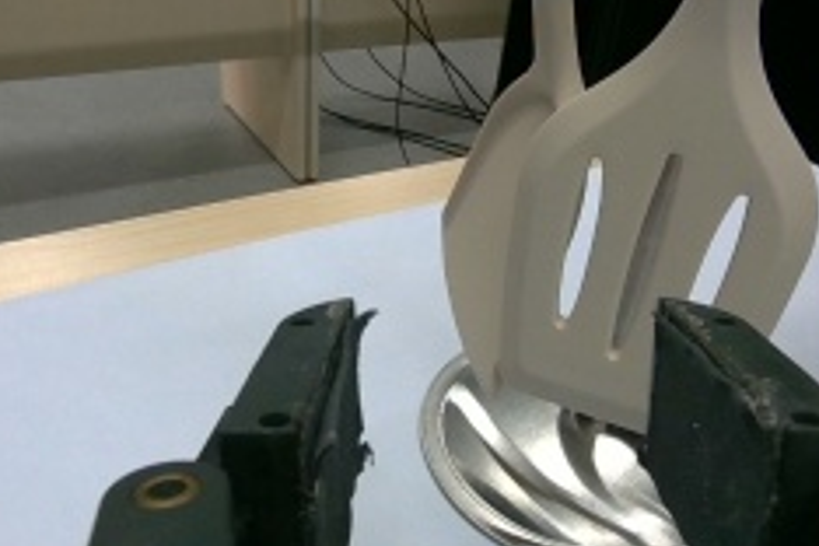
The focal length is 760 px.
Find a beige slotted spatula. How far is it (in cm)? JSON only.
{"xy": [677, 127], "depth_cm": 19.0}
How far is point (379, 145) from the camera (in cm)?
192.9
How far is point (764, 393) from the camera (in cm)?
7.9
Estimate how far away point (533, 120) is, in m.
0.241
